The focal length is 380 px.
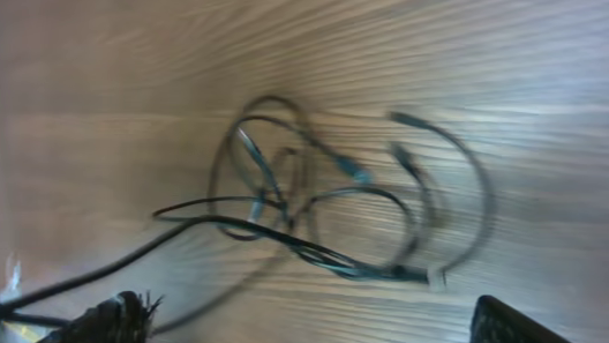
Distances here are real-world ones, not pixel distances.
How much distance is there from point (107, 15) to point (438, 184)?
541 millimetres

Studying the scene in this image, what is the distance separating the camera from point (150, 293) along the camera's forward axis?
1.886 feet

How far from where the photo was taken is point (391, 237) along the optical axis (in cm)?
35.9

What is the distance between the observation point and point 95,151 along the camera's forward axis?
622 mm

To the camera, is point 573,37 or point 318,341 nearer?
point 573,37

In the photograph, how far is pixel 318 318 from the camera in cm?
41.3

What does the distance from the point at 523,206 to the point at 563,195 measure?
0.029 metres

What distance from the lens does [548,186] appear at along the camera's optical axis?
0.286 m

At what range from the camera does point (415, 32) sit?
1.084ft

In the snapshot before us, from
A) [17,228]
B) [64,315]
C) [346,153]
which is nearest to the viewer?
[346,153]

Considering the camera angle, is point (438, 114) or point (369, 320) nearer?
point (438, 114)

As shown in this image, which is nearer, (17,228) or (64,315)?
(64,315)

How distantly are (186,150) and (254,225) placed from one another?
0.474 ft

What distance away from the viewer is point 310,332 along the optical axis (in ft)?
1.379

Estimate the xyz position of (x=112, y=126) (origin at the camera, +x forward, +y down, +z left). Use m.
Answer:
(0.590, -0.070, 0.299)

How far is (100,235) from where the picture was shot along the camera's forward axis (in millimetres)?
635

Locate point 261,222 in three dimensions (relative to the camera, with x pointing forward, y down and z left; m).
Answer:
(0.445, 0.060, 0.051)

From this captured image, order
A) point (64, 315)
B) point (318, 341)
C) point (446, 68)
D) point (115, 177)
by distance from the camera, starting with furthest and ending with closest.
1. point (64, 315)
2. point (115, 177)
3. point (318, 341)
4. point (446, 68)

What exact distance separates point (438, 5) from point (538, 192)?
176mm

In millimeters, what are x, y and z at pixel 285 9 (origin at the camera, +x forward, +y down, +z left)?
(402, -172, 20)

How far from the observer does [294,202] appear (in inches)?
16.41

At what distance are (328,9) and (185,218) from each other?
1.072ft

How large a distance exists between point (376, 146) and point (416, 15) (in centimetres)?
12.1
